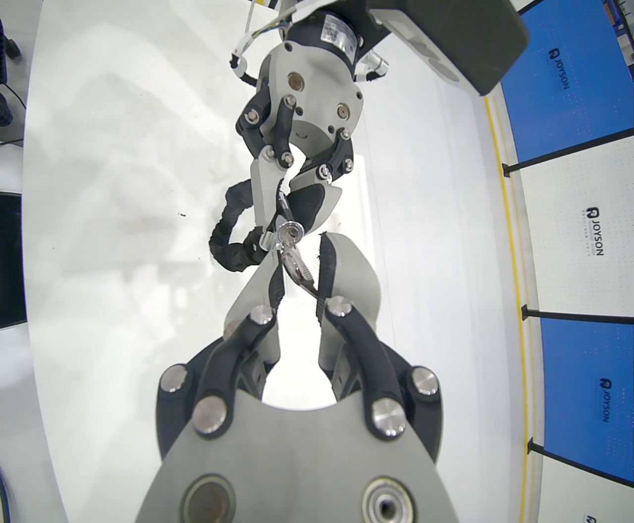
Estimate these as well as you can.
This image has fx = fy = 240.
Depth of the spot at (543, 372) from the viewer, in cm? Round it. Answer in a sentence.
The spot at (543, 372) lies at roughly 223 centimeters from the camera.
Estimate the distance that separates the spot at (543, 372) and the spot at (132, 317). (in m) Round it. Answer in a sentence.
The spot at (543, 372) and the spot at (132, 317) sit about 3.50 meters from each other.
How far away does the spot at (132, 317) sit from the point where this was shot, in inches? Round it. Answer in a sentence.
The distance between the lens and the spot at (132, 317) is 14 inches.
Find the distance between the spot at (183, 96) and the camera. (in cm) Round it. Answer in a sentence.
The distance between the lens and the spot at (183, 96) is 41 centimeters.
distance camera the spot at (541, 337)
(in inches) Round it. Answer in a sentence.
The spot at (541, 337) is at a depth of 89 inches.
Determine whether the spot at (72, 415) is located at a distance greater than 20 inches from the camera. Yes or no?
no
